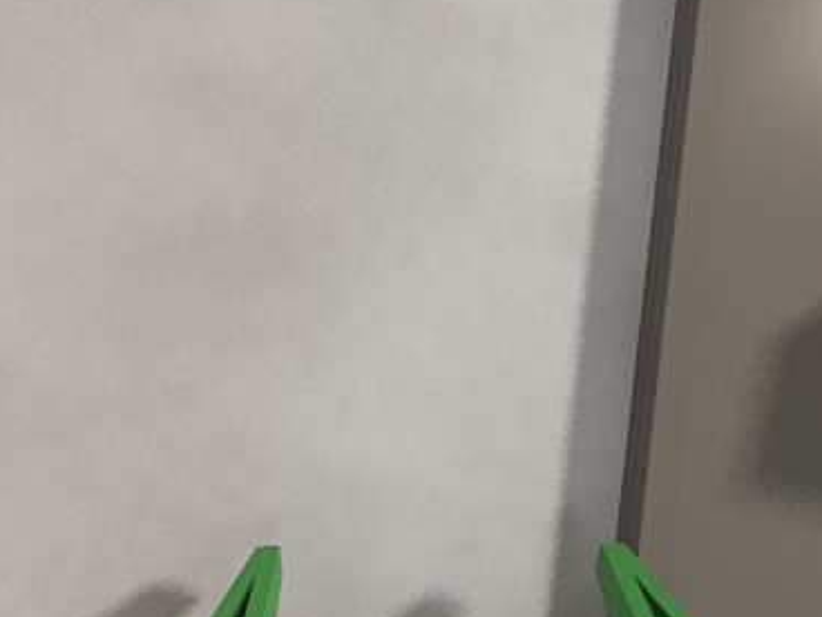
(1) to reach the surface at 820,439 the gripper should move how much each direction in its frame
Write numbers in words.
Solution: Right by ninety-one millimetres, up by six millimetres and forward by twenty-six millimetres.
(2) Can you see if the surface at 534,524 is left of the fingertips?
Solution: No.
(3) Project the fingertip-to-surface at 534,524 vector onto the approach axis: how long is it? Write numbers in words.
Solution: Fifteen millimetres.
